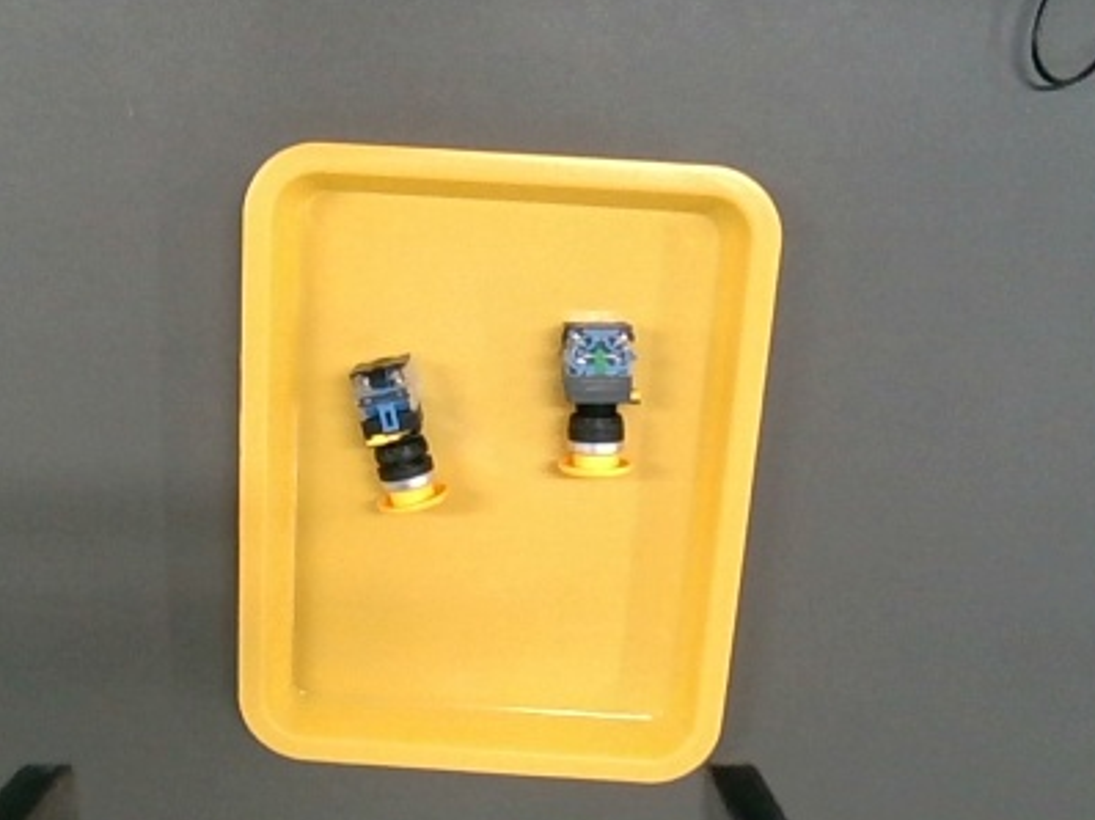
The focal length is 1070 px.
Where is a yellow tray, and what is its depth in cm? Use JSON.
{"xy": [537, 623], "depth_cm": 59.9}
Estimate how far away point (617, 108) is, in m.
0.54
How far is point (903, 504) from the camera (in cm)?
57.6
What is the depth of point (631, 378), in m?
0.54
